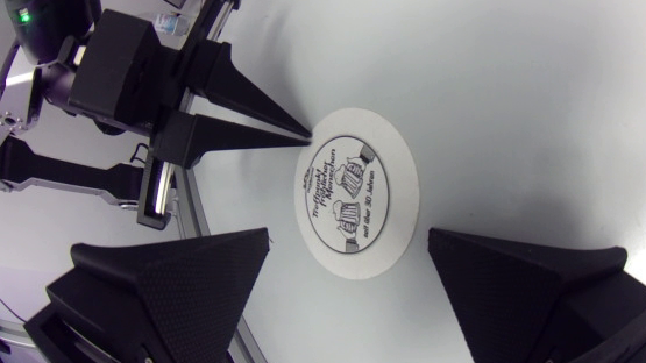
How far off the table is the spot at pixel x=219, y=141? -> 6.2 centimetres.
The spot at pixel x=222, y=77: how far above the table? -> 6.6 centimetres.
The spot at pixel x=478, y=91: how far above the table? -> 0.0 centimetres.
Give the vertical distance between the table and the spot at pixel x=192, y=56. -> 8.4 centimetres.
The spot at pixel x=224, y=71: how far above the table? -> 6.5 centimetres.
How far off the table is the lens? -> 10.7 centimetres.
